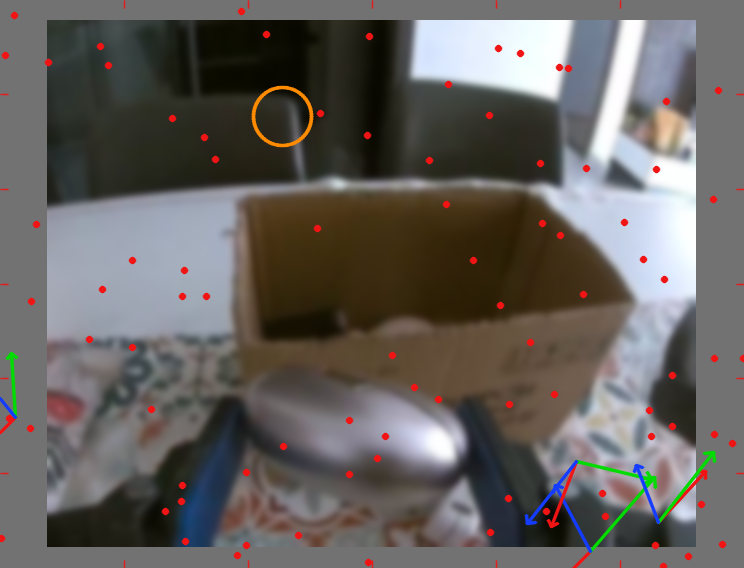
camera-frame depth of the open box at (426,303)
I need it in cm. 38.6 cm
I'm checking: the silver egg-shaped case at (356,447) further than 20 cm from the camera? no
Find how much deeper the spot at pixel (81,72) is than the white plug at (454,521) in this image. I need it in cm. 91.9 cm
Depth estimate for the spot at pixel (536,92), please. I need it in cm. 142.0 cm
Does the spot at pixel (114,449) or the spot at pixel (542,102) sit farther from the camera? the spot at pixel (542,102)
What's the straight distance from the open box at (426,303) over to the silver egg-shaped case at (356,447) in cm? 30.9 cm
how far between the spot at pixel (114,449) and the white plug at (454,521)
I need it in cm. 26.2 cm
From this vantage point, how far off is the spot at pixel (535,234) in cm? 33.5 cm
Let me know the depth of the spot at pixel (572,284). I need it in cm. 29.5 cm
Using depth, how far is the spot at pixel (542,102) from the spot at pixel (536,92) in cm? 76.3 cm
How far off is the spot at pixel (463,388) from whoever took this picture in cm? 23.0 cm
